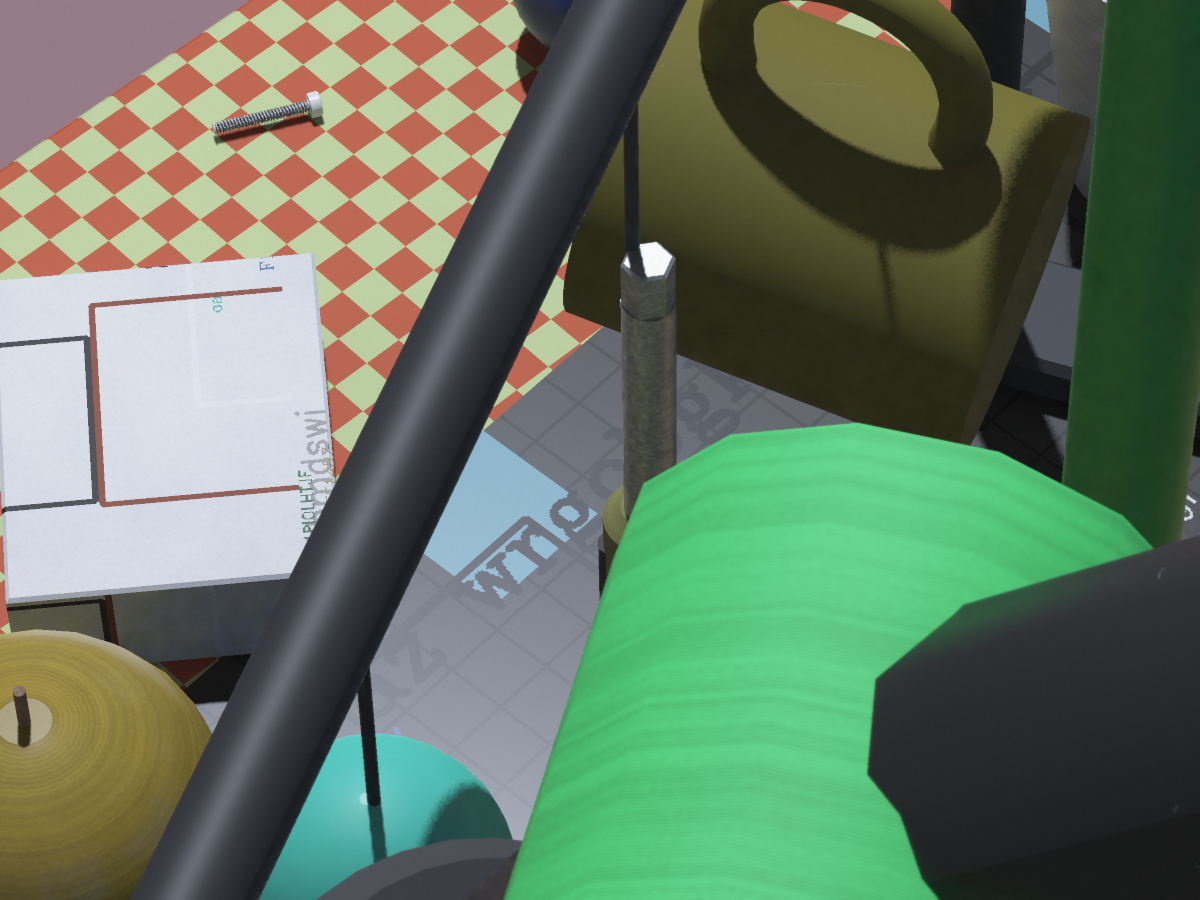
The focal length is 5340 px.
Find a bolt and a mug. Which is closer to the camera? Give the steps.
Bolt: at (273, 114), depth ≈ 120.0 cm
Mug: at (839, 208), depth ≈ 95.9 cm
Compare the depths: 95.9 < 120.0
Closer to the camera: mug
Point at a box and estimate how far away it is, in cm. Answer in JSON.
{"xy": [161, 450], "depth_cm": 111.3}
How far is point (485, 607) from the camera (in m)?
1.12
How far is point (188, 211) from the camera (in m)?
1.19
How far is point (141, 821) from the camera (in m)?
1.02
